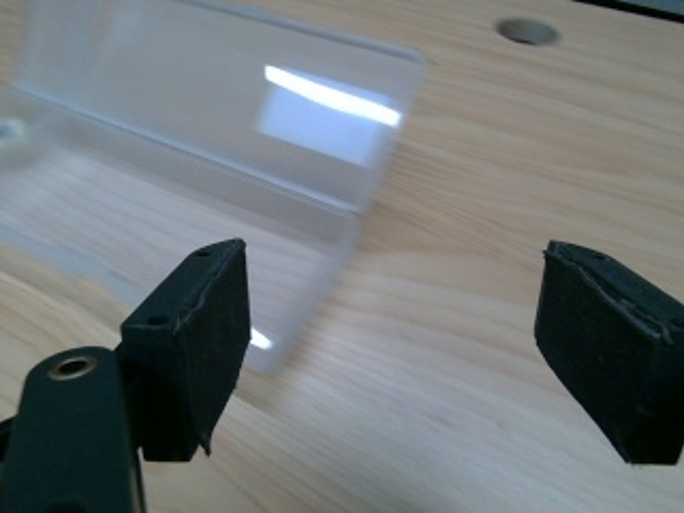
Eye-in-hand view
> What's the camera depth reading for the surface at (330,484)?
Somewhere near 141 millimetres.
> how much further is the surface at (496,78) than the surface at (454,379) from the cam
Estimated 139 millimetres.
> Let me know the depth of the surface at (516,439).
I'd estimate 150 millimetres.
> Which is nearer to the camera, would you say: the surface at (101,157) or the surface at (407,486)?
I'd say the surface at (407,486).
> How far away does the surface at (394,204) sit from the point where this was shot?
222 millimetres, roughly.
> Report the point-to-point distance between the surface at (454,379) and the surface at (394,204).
About 91 millimetres.
